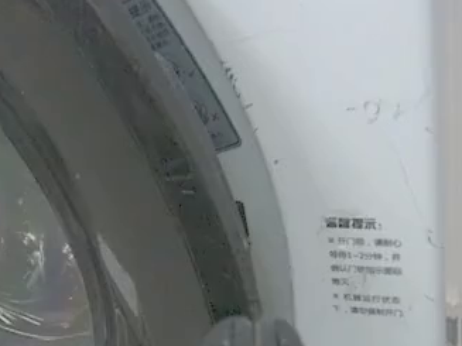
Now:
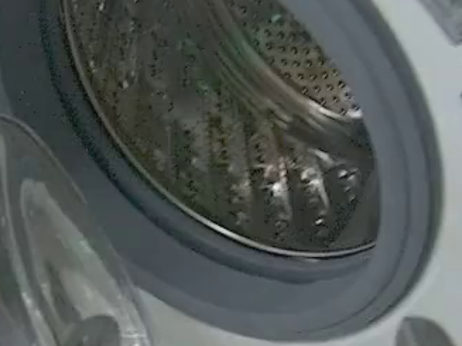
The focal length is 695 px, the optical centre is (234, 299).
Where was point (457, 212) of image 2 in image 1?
hidden
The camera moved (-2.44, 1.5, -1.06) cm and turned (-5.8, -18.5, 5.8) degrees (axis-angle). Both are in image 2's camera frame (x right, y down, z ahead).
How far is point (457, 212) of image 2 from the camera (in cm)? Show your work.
Match in image 1: hidden, so can't triangulate
Depth ≈ 35.2 cm
